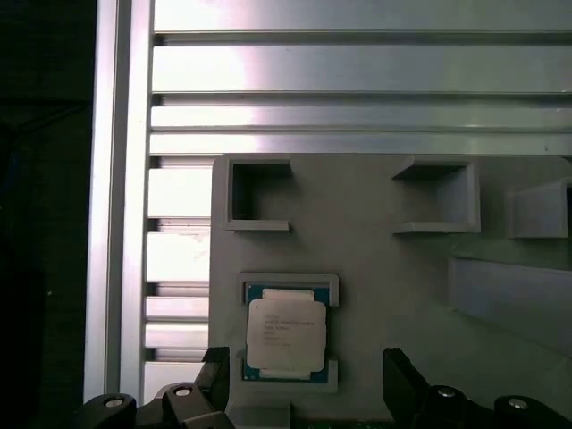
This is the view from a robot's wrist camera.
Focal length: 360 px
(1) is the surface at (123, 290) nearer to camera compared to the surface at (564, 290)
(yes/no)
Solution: no
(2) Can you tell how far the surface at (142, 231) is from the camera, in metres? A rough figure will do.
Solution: 0.22 metres
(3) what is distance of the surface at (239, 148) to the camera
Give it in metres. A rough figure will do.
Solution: 0.22 metres
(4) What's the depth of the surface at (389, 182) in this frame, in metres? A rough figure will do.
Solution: 0.21 metres
